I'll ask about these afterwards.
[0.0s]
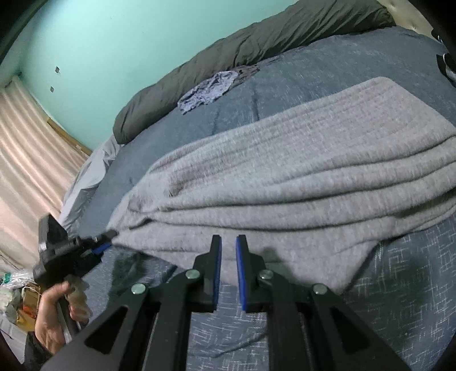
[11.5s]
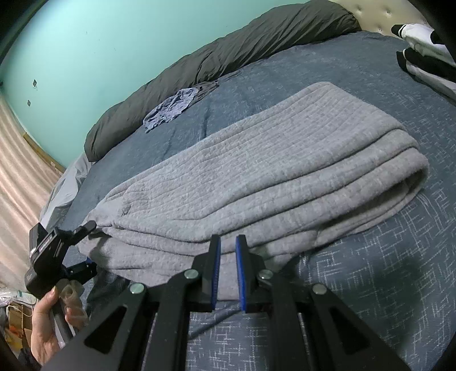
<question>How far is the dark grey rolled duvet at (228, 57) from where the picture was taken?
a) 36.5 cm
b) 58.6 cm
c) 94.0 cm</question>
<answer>b</answer>
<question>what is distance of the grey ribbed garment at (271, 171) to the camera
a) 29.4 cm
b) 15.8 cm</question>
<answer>b</answer>
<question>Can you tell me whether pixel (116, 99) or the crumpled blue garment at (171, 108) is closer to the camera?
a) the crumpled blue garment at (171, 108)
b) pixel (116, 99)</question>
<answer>a</answer>
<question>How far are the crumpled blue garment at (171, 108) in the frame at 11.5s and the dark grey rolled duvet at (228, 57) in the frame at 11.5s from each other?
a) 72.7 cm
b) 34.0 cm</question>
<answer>b</answer>
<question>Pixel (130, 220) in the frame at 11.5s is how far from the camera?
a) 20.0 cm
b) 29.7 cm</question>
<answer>a</answer>
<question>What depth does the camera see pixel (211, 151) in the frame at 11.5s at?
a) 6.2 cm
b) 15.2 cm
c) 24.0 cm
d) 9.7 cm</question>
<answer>c</answer>
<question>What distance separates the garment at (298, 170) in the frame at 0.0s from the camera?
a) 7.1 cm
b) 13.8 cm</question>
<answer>b</answer>
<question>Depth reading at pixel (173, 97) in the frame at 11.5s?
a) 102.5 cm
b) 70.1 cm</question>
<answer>b</answer>
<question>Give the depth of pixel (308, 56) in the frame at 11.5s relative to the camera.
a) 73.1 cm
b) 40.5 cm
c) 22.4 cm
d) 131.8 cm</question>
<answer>b</answer>
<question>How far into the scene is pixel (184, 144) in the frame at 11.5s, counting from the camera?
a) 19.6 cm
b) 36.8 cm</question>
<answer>b</answer>
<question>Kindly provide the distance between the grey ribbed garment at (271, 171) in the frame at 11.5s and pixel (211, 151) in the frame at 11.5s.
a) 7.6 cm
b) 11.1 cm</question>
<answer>b</answer>
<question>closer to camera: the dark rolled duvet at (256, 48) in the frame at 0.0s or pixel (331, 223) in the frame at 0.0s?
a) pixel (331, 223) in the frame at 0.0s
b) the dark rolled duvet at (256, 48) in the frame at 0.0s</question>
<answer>a</answer>
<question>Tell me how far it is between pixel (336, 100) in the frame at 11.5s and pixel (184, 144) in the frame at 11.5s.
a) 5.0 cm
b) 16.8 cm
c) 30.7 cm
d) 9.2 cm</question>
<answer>c</answer>
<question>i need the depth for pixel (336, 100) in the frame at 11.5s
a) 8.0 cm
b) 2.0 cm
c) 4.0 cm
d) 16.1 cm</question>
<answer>d</answer>
